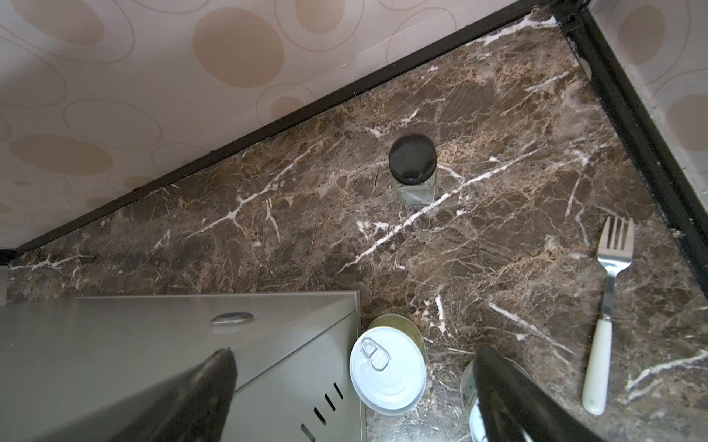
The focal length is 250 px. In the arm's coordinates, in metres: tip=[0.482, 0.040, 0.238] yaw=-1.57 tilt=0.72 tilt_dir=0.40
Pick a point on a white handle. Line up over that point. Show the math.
White handle: pixel (598, 364)
Going straight down, the gripper lands at: (410, 297)
Gap right in the image ≈ 0.174 m
Gap up in the image ≈ -0.053 m
Image right, in the arm's axes = (cos(yaw), sin(yaw)) = (cos(-1.57), sin(-1.57)) = (0.001, -1.000)
Image up, in the arm's axes = (-sin(yaw), cos(yaw)) = (1.000, 0.001)
Move = gap right × image right + gap up × image up = 0.174 × (0.001, -1.000) + (-0.053) × (1.000, 0.001) = (-0.053, -0.174) m
Goal = tip + move = (0.482, 0.040) + (-0.053, -0.174) = (0.429, -0.134) m
Length of the move = √((-0.053)² + (-0.174)²) = 0.182 m
Lined up before moving (within 0.02 m)? 0.182 ≥ 0.02, so no
